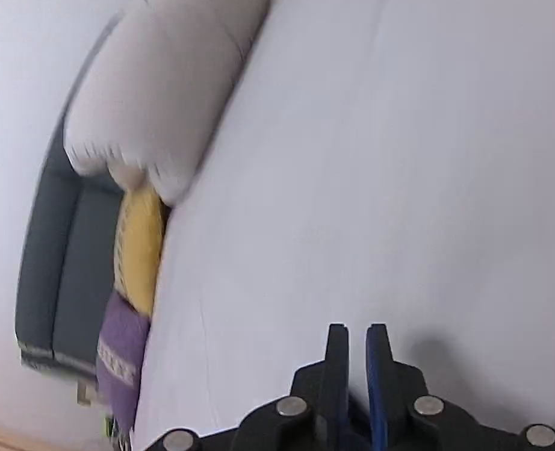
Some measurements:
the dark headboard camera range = 165.9 cm
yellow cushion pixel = (142, 242)
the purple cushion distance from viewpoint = 114.8 cm
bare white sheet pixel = (530, 121)
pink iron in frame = No
